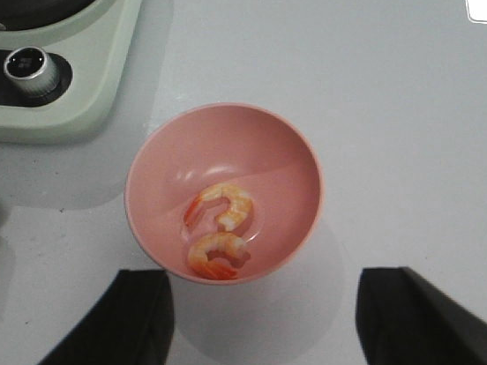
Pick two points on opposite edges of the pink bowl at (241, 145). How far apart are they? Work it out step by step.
Actual span ~ 13.6 cm
Edges: (155, 261), (291, 125)
Apparent span = sqrt((291 - 155)**2 + (261 - 125)**2) = 192 px
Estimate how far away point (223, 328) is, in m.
0.32
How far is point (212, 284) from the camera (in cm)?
27.1
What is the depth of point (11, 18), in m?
0.34
